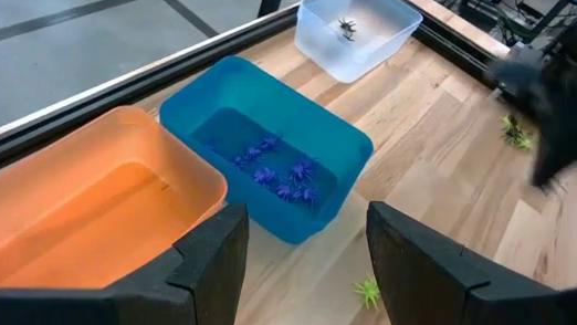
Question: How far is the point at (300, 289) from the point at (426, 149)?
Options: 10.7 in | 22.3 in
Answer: 10.7 in

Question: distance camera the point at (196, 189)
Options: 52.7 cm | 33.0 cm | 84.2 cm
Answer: 33.0 cm

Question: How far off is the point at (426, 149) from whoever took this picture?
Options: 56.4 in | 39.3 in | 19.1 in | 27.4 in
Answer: 19.1 in

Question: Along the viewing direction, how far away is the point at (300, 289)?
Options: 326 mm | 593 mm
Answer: 326 mm

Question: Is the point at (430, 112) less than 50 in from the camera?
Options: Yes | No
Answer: Yes

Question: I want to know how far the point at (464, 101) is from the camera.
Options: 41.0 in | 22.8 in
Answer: 22.8 in

